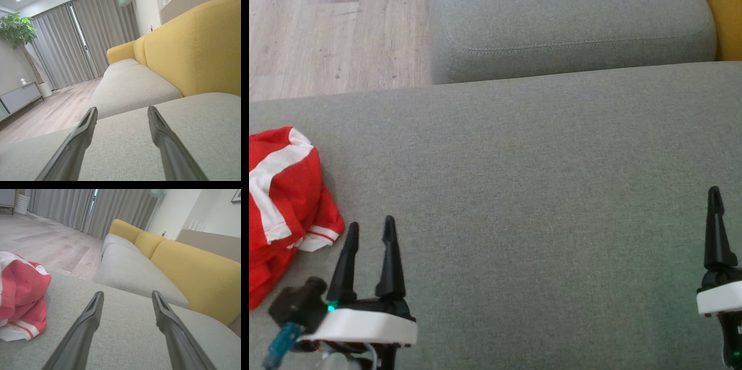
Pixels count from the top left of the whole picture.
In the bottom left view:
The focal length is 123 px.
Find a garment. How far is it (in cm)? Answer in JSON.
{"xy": [1, 297], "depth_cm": 12.9}
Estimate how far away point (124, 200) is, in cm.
304.1
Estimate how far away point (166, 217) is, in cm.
234.9
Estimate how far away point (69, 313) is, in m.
0.258
